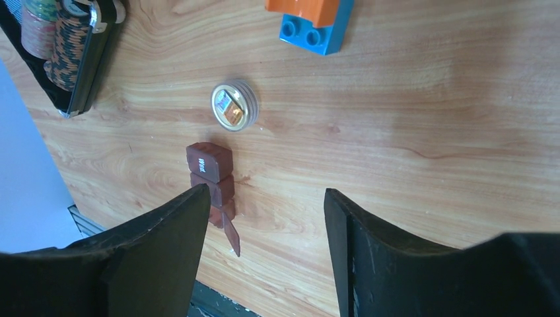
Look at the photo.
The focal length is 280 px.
[request] Is it the case that the spot at pixel (448,83) lies farther from the camera than the spot at pixel (131,160)?
[reply] no
[request] Is it the case that the spot at pixel (301,218) lies farther from the camera than the spot at pixel (389,205)?
[reply] yes
[request] Is it the case that the spot at pixel (444,181) lies farther from the camera than the spot at pixel (341,144)?
[reply] no
[request] I want to know how far the spot at pixel (91,32) is from the camera. In cm, please. Leave out the unit.
[reply] 25.3
[request] Estimate how far the spot at pixel (301,218) lies from the spot at pixel (341,144) in the physical scene. In cm, please. Leave out the unit.
[reply] 8.4
[request] What is the direct line distance between the spot at pixel (131,160) and the spot at pixel (91,32), in cm? Leave out the unit.
[reply] 19.0
[request] Compute the norm of the vector from the spot at pixel (448,83) to the spot at pixel (444,181). In cm, please. Leave out the unit.
[reply] 5.7
